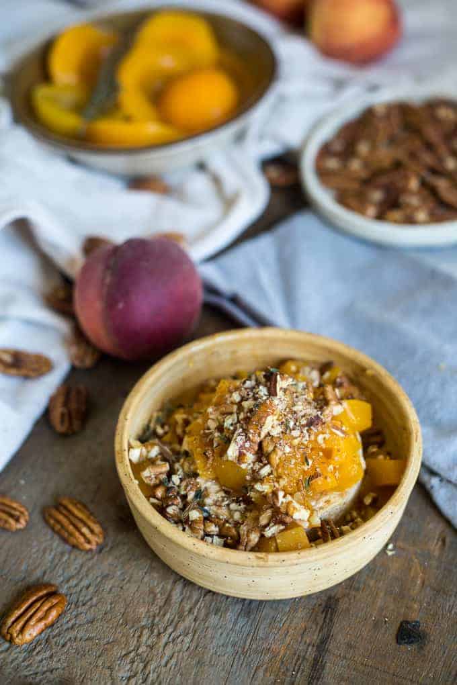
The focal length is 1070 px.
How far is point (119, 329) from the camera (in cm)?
54.3
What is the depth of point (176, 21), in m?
0.71
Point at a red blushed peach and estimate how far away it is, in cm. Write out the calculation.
Location: (138, 298)
Edge pixels: (78, 318), (198, 275)
Size in pixels = √((198 − 78)² + (318 − 275)²) = 127 px
Physical size ≈ 6.5 cm
Distance from the camera = focal length × physical size / size in pixels = 1070 × 6.5 / 127 = 54.8 cm
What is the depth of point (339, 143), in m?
0.67
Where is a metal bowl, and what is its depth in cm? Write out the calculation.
Location: (154, 153)
Edge pixels: (21, 123), (273, 79)
Size in pixels = √((273 − 21)² + (123 − 79)²) = 256 px
Physical size ≈ 16.0 cm
Distance from the camera = focal length × physical size / size in pixels = 1070 × 16.0 / 256 = 66.9 cm
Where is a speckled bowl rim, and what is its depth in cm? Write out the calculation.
Location: (250, 555)
Edge pixels: (114, 448), (419, 465)
Size in pixels = √((419 − 114)² + (465 − 448)²) = 305 px
Physical size ≈ 13.1 cm
Distance from the camera = focal length × physical size / size in pixels = 1070 × 13.1 / 305 = 46.0 cm
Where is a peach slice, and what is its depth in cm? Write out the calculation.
Location: (130, 133)
Edge pixels: (85, 131), (181, 134)
Size in pixels = √((181 − 85)² + (134 − 131)²) = 96 px
Physical size ≈ 5.8 cm
Distance from the camera = focal length × physical size / size in pixels = 1070 × 5.8 / 96 = 64.6 cm
